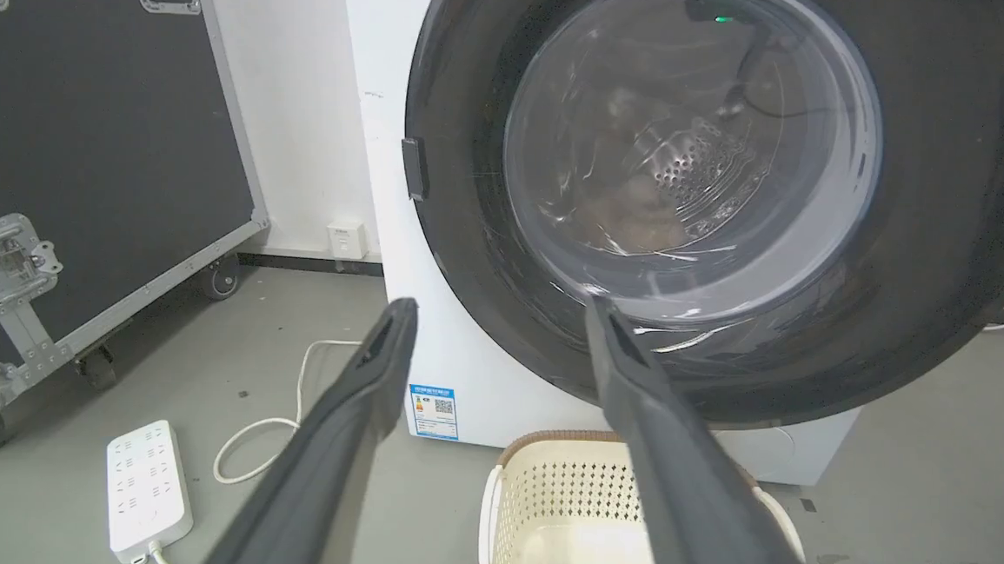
If the wrist turned the camera toward the power strip, would it be turning left or right? left
Which side of the photo is the power strip not on, right or left? right
